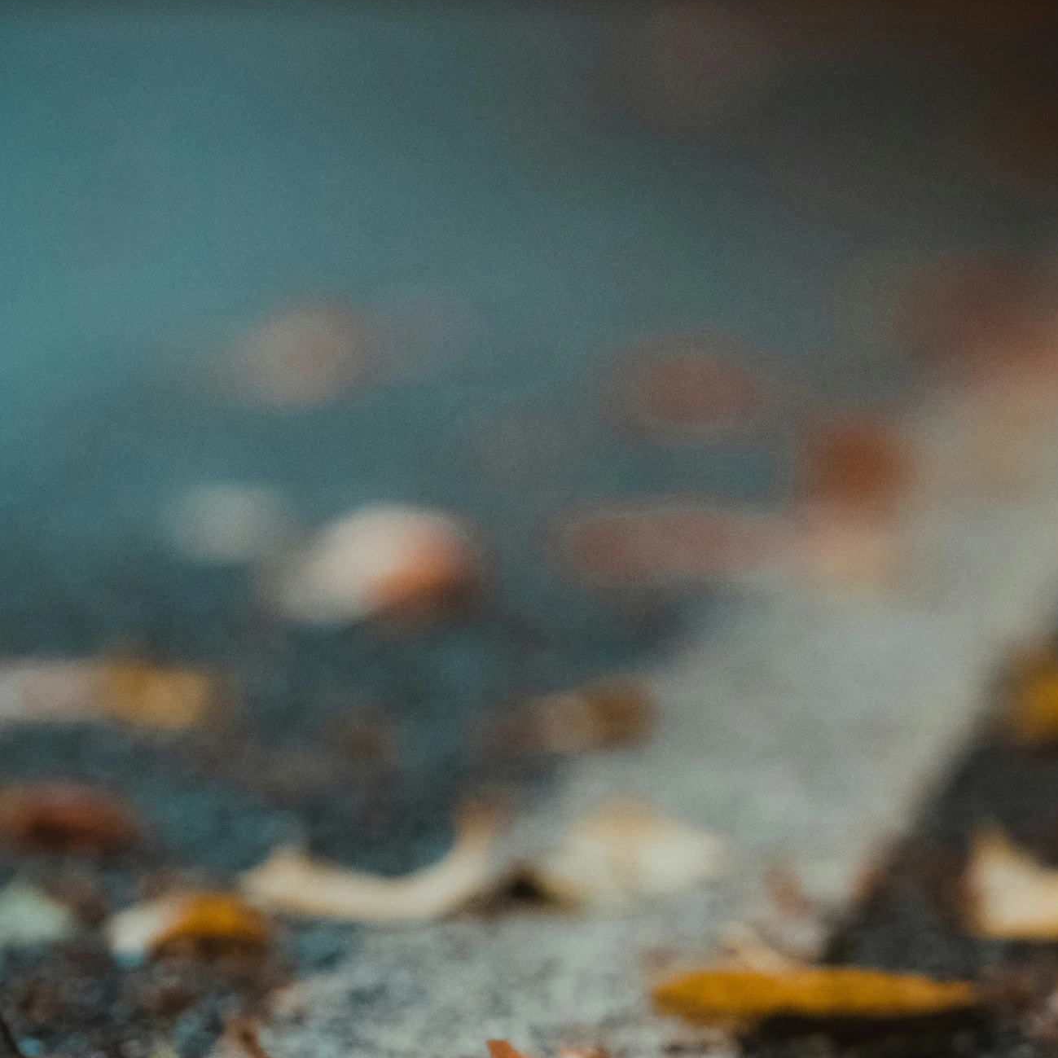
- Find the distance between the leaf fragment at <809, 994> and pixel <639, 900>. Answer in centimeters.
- 9.3 centimeters.
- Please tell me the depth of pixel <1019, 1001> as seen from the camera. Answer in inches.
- 24.9 inches.
